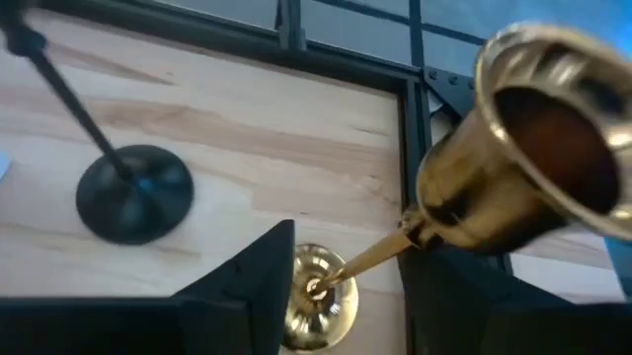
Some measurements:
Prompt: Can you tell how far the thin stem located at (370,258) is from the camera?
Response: 116 mm.

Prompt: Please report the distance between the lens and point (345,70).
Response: 296 mm.

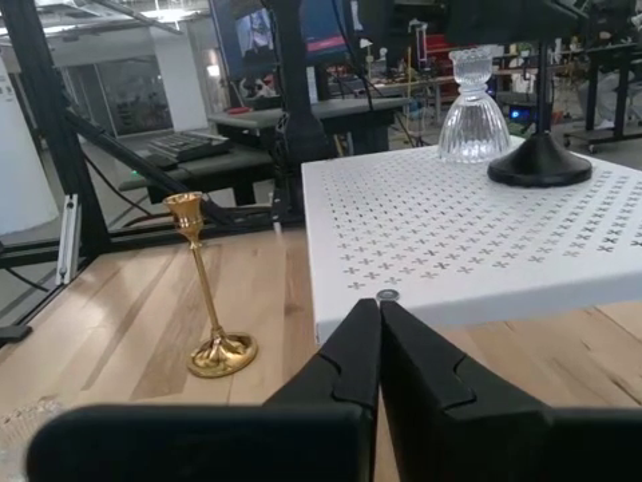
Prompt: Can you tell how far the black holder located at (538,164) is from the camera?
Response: 294 mm.

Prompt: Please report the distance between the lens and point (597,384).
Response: 320 mm.

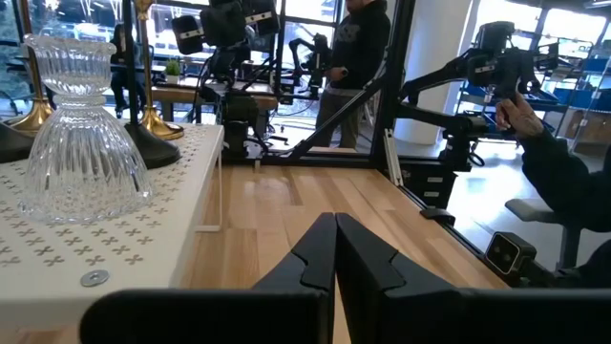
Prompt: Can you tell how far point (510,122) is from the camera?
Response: 681 mm.

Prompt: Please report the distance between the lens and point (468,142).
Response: 857 mm.

